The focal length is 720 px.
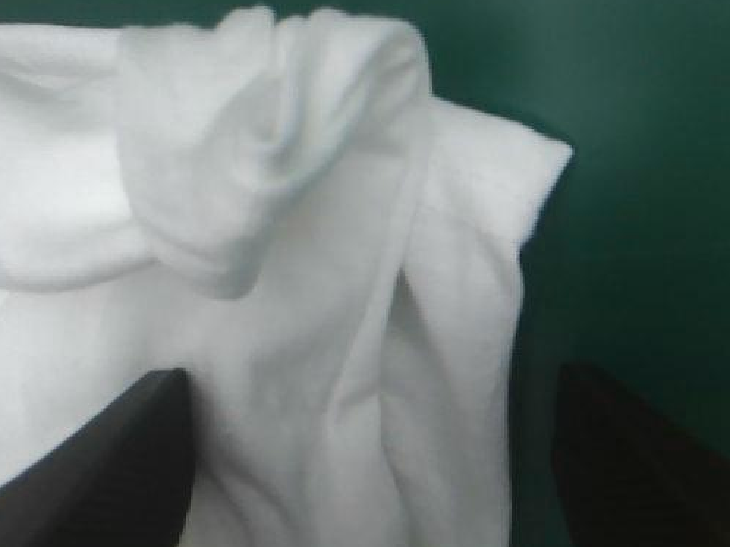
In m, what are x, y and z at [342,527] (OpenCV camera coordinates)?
(-0.004, 0.042, 0.125)

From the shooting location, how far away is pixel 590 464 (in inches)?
4.20

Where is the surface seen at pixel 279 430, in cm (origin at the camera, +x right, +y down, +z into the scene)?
(-1.4, 2.6, 12.2)

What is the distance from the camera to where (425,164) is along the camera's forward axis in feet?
0.377

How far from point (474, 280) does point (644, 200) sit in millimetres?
29

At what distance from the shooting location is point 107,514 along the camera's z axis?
90 mm

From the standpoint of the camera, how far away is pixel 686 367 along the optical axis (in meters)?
0.118

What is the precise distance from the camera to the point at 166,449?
11.0 cm

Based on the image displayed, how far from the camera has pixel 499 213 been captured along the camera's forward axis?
0.365 feet

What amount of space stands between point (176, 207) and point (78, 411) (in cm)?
5.0

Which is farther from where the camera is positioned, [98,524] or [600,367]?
[600,367]

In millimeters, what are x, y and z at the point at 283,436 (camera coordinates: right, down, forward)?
(-14, 27, 122)

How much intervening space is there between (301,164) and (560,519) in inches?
3.21

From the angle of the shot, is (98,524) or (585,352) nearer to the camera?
(98,524)

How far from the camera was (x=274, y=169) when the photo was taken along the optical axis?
0.102 m

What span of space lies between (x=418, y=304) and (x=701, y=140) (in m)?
0.049

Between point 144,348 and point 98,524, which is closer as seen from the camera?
point 98,524

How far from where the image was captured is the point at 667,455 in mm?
90

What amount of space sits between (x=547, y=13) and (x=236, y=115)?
5.0cm

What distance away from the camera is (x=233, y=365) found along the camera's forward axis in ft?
0.393

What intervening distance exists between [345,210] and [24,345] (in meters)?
0.068
